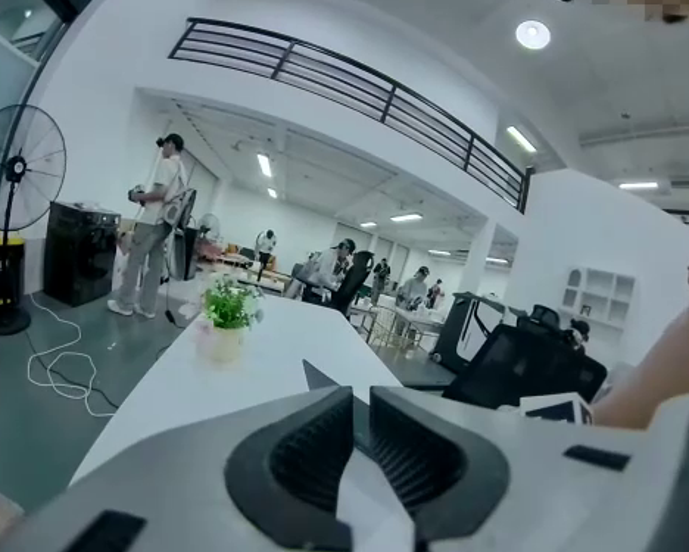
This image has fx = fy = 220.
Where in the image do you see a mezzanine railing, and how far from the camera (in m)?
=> (327, 71), 2.35 m
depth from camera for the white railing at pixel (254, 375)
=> I don't see any white railing in this image.
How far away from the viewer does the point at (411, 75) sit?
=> It's roughly 2.64 m from the lens.
